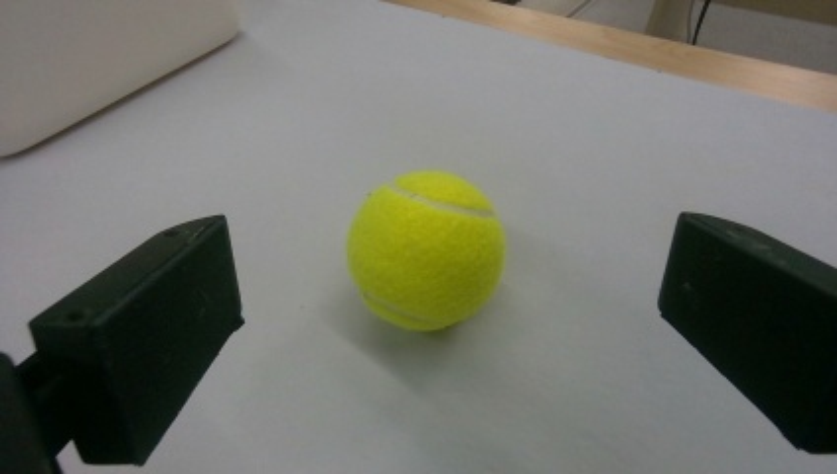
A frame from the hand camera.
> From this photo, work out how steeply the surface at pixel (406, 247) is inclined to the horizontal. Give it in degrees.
39
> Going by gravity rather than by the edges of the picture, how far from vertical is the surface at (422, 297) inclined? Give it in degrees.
18
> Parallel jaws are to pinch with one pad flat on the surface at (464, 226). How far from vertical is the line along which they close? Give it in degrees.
40
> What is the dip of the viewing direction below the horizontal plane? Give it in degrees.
49
